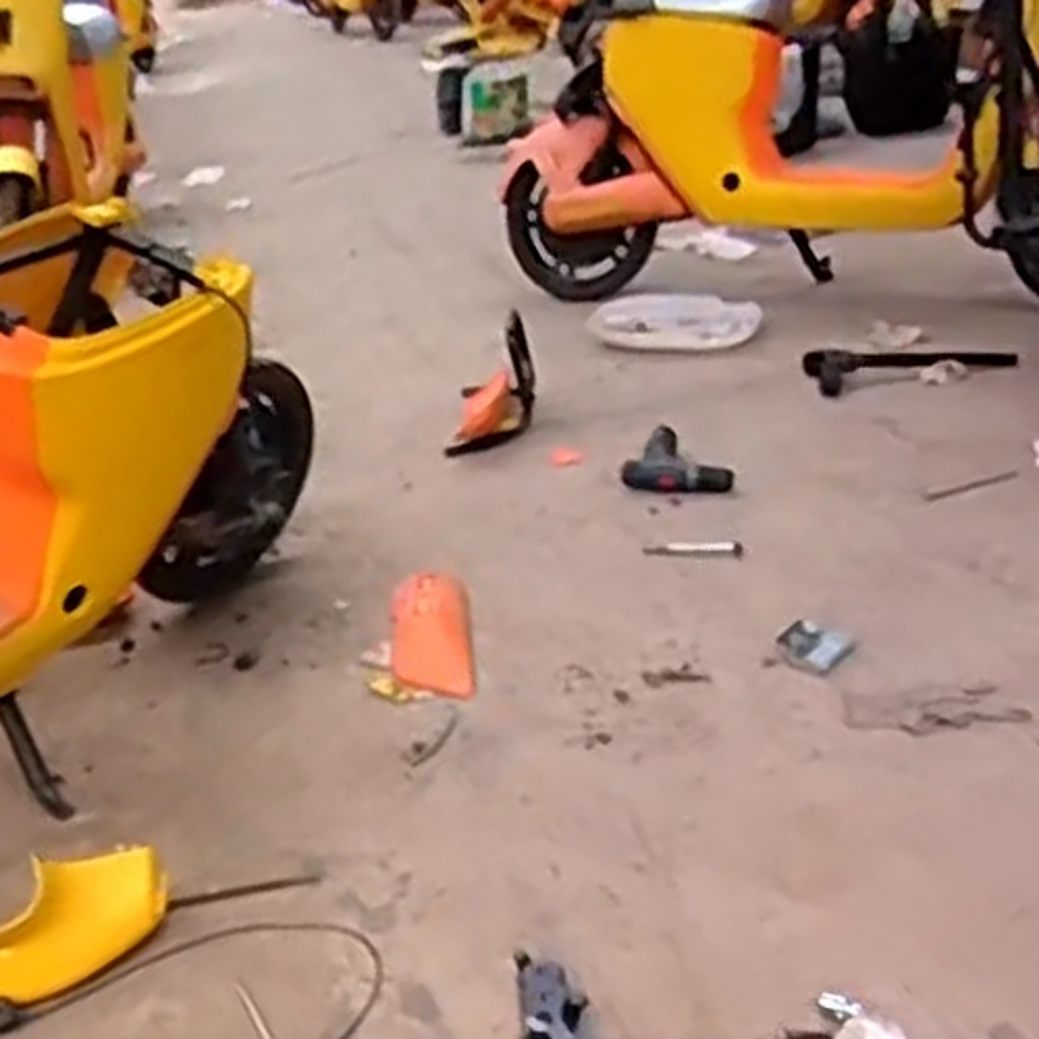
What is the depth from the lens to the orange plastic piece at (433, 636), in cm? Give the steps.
Opposite edges: (434, 573), (434, 696)
Real size across the view ≈ 16.9 cm
Size in the image = 696 - 573 = 123 px
Focal length ≈ 1340 px
Distance from the camera = focal length · real size / size in the image = 1340 · 16.9 / 123 = 184.1 cm
